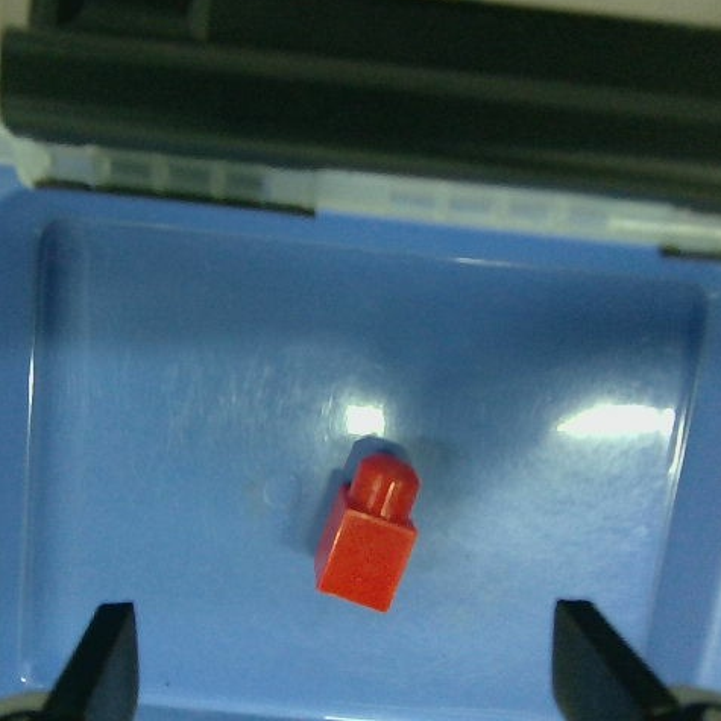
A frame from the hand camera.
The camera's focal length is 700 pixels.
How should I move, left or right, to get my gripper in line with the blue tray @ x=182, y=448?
left
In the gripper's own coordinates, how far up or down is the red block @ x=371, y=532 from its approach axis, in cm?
2.3 cm down
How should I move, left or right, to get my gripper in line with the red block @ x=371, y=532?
right
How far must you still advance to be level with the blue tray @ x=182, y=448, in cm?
about 14.6 cm
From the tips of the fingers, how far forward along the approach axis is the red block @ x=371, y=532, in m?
about 0.117 m
